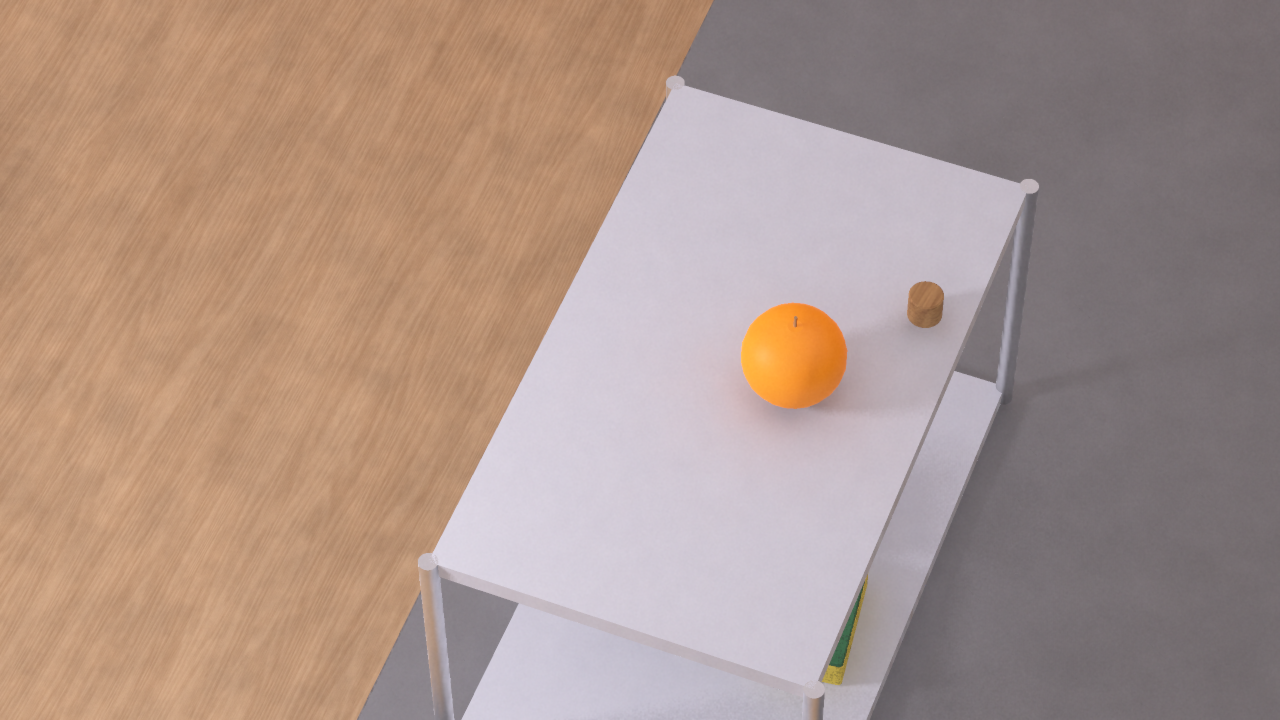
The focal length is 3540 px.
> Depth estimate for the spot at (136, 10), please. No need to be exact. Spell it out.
four hundred nine centimetres
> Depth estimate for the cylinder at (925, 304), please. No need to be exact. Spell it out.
two hundred sixty-three centimetres
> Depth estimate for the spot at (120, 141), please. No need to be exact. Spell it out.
three hundred ninety-seven centimetres
